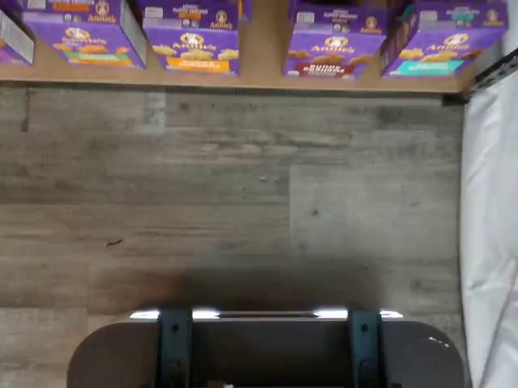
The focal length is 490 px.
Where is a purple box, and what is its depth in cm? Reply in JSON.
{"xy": [441, 35], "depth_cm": 74.8}
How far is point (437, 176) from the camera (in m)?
0.983
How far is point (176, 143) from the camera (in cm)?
96.6
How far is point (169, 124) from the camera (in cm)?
96.8
